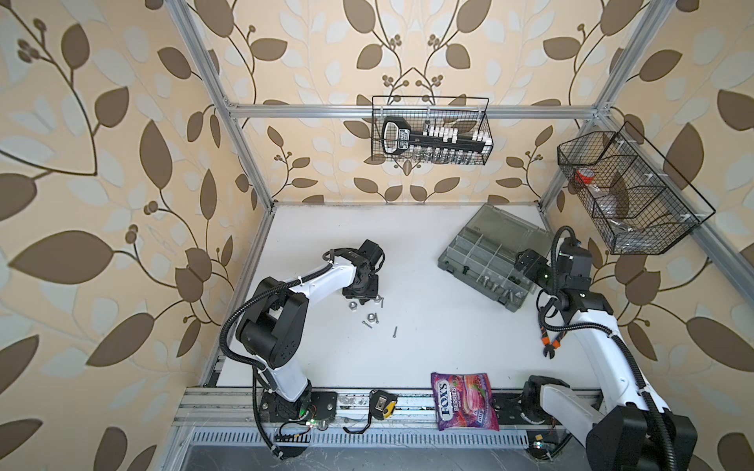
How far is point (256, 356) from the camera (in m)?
0.482
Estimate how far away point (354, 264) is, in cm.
64.4
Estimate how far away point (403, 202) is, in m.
1.264
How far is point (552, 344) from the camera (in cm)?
85.2
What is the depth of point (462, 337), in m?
0.875
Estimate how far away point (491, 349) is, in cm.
84.7
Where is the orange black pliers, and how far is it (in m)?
(550, 347), 0.844 m
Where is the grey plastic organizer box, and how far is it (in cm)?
(490, 245), 106.5 cm
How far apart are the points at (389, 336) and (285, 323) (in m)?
0.472
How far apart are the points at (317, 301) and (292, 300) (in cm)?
7.0
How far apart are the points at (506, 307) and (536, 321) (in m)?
0.096
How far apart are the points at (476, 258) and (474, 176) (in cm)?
33.1
